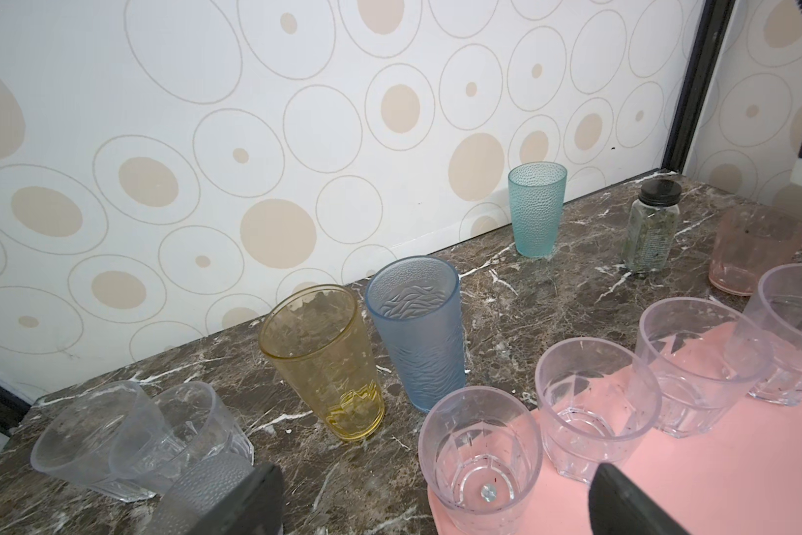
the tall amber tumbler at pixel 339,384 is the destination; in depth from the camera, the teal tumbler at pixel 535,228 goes closer
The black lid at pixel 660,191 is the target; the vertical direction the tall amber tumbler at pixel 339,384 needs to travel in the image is up.
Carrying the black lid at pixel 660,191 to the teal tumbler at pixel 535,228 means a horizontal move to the left in the frame.
